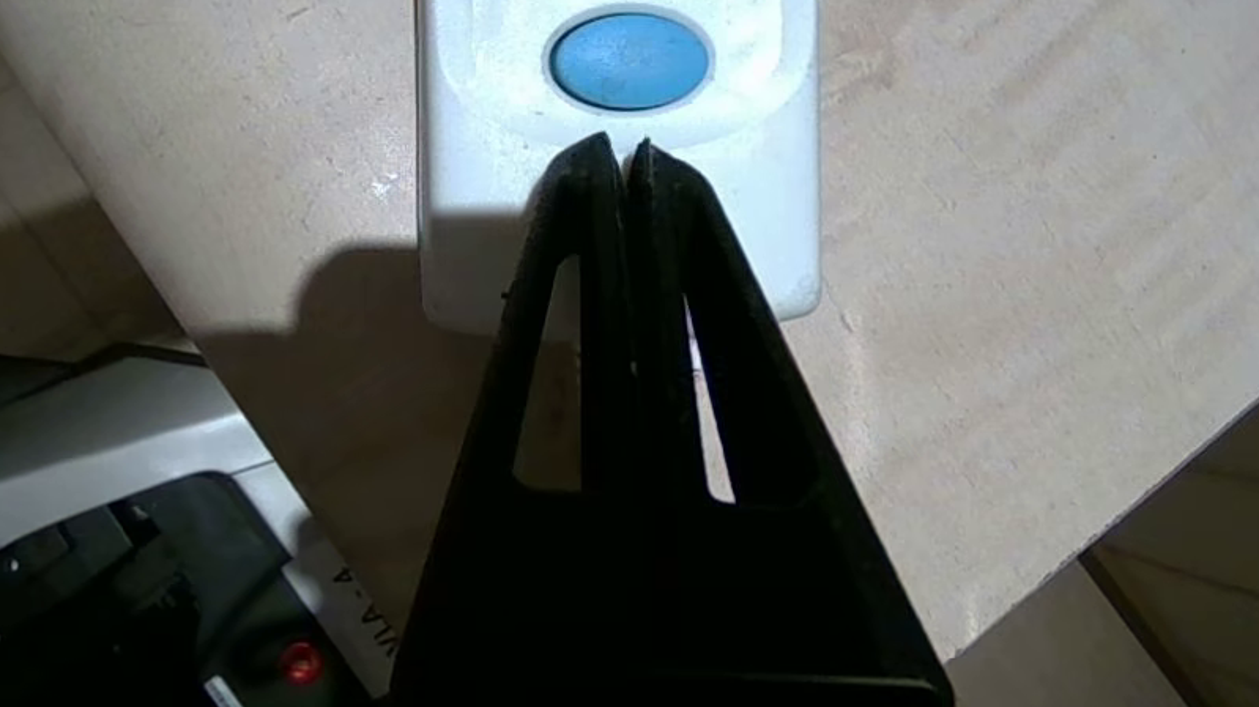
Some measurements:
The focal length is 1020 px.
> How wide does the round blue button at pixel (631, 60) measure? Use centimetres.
Just about 1.3 centimetres.
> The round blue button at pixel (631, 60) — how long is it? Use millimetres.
21 millimetres.
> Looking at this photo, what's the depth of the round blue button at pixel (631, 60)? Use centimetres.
Maybe 13.2 centimetres.
